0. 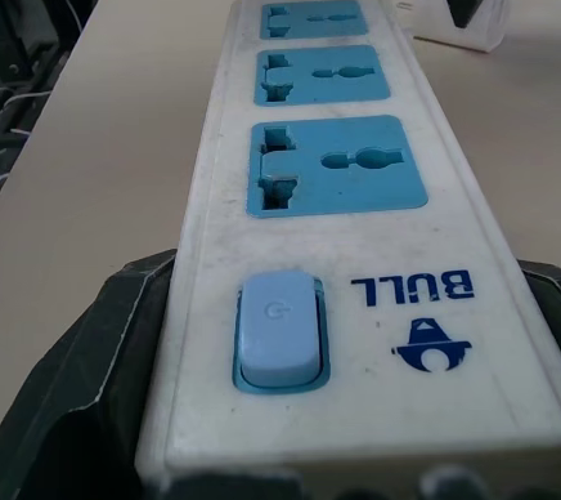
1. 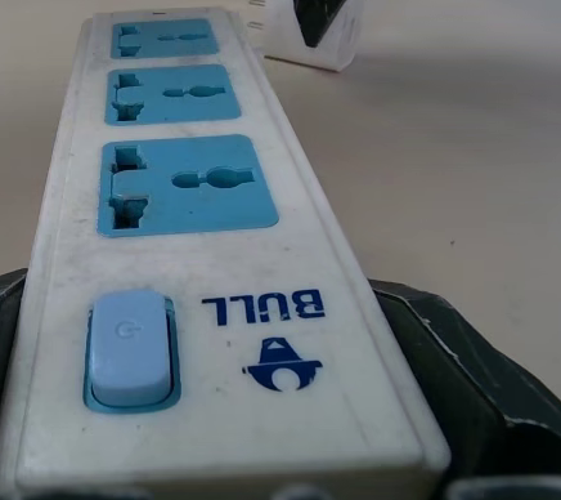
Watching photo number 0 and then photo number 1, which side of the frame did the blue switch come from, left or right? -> right
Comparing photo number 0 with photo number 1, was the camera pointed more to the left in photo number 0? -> yes
